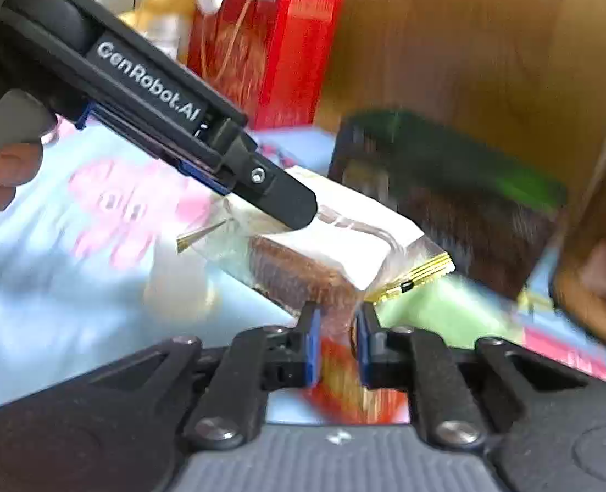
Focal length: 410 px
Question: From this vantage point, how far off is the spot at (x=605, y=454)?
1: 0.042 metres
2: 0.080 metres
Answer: 1

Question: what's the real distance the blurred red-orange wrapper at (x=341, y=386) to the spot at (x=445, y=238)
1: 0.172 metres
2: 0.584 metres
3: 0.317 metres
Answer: 1

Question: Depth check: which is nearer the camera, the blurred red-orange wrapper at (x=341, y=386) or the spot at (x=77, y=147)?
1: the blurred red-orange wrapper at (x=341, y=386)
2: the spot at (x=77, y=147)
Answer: 1

